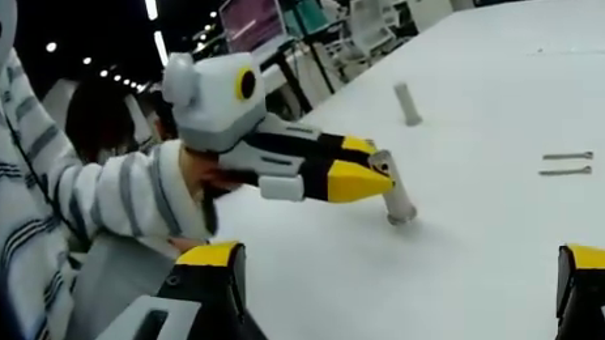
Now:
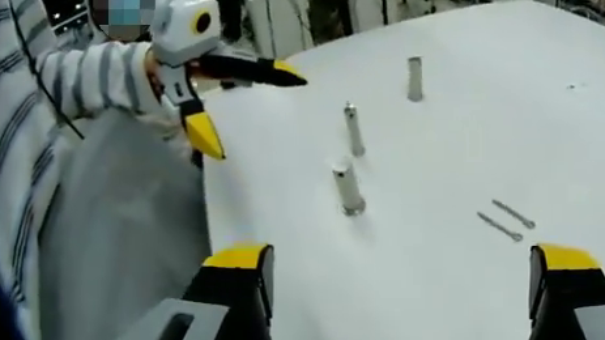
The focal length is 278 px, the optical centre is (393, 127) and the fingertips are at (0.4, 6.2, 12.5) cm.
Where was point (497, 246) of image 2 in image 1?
[567, 188]
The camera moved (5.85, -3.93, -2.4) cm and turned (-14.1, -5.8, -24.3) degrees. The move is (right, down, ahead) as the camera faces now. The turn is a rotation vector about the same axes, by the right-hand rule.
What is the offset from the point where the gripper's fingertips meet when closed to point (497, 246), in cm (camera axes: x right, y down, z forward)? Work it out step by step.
Match in image 1: (567, 188)
Lens distortion: too large to triangulate
Depth by eye ≈ 22.5 cm
Right of the camera ≈ 9.5 cm
Down from the camera ≈ 10.9 cm
Offset = (right, down, depth) − fingertips = (9.5, 10.9, 22.5) − (0.4, 6.2, 12.5) = (9.1, 4.7, 10.0) cm
Would the fingertips close on that exact spot? no
